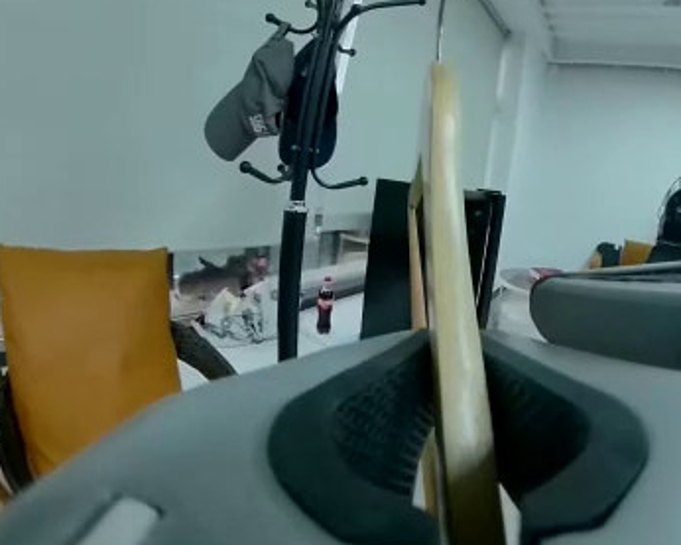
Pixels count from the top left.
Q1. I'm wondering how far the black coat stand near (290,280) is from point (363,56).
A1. approximately 1.03 m

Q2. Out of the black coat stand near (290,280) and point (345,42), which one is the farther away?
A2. point (345,42)

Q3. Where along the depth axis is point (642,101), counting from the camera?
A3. approximately 1.64 m

